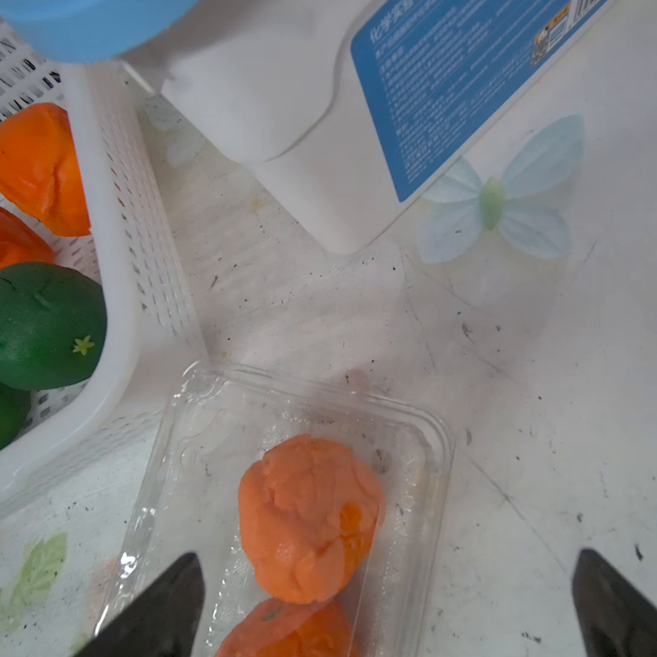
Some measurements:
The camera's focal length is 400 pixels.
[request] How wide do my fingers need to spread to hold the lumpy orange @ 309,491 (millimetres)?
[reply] 61
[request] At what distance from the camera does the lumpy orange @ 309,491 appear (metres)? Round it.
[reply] 0.17
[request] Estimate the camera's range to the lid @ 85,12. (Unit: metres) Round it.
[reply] 0.08
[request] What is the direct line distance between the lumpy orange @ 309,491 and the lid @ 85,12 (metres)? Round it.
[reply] 0.15
